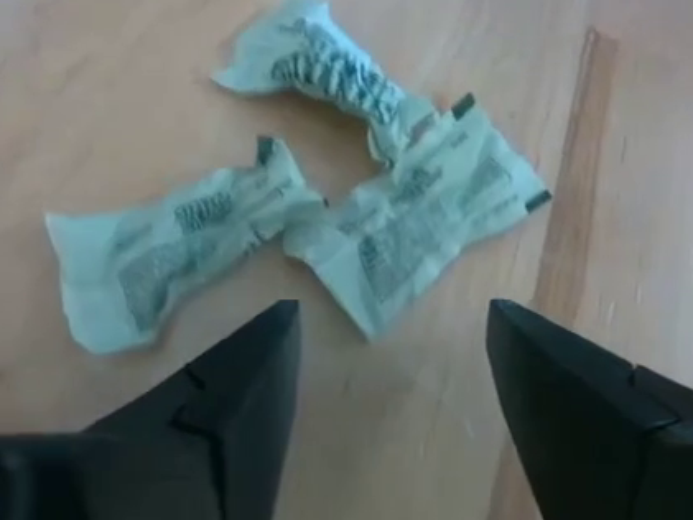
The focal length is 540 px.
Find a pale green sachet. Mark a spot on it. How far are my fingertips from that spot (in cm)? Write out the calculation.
Where the fingertips would meet: at (407, 329), depth ≈ 10.9 cm
Pale green sachet: at (140, 254), depth ≈ 11.0 cm
Forward = object depth - fingertip depth = 11.0 - 10.9 = 0.1 cm
Right of the fingertips ≈ -5.4 cm
Down from the fingertips ≈ -1.5 cm
Distance = √(forward² + right² + down²) = √(0.1² + (-5.4)² + (-1.5)²) = 5.6 cm
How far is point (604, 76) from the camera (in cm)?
15.3
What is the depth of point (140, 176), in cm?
11.8
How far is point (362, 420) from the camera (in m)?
0.109
